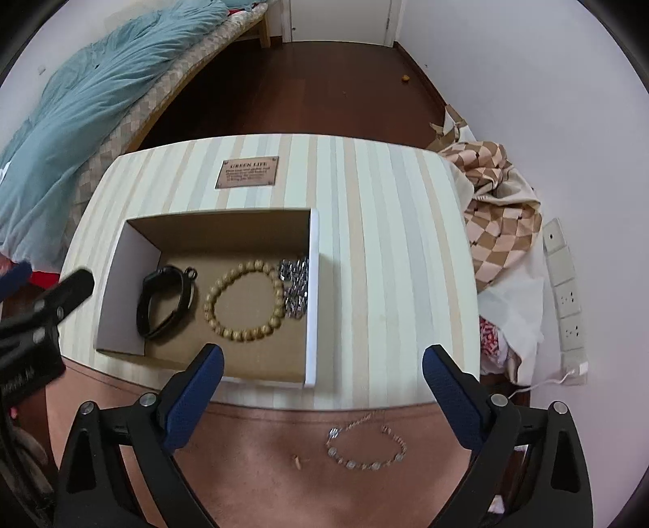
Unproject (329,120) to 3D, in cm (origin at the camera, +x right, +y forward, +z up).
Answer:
(2.8, 95.5, 68.6)

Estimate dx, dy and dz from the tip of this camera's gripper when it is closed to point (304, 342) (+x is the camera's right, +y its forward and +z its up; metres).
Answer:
(-0.016, 0.080, -0.020)

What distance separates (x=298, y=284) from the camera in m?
0.221

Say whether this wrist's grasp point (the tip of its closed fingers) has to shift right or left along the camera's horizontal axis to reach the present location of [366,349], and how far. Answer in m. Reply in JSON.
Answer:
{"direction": "right", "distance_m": 0.037}

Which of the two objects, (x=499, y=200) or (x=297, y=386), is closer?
(x=297, y=386)

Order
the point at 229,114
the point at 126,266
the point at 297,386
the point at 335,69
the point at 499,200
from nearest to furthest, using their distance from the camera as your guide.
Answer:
the point at 297,386 < the point at 126,266 < the point at 499,200 < the point at 229,114 < the point at 335,69

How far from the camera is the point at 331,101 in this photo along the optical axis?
39.99 inches

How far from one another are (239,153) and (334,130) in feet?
2.629

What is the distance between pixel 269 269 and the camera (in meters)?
0.223

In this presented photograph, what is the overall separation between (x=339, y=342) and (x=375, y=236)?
111 mm

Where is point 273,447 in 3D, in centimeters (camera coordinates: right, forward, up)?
(-4.3, 17.8, -14.9)

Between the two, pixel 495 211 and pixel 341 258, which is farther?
pixel 495 211

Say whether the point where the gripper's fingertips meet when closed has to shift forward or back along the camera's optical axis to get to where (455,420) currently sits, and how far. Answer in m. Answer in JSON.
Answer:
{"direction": "back", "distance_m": 0.058}

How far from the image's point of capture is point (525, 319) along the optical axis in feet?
1.484

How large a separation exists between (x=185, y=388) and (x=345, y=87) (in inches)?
57.85

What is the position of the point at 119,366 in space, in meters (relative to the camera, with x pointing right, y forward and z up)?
(-0.222, 0.192, -0.098)

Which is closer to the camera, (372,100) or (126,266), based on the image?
(126,266)

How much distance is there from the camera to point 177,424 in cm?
6.0

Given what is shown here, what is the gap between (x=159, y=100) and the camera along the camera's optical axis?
43.2 centimetres

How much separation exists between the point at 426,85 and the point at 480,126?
2.140 ft

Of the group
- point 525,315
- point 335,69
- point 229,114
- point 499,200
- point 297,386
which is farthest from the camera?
point 335,69

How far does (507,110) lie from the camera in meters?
0.538

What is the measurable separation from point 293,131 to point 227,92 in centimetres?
61.5

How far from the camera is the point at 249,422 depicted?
0.607ft

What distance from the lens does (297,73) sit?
113.8cm

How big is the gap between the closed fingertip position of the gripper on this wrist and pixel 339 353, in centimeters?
8.6

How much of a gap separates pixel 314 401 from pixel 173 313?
148mm
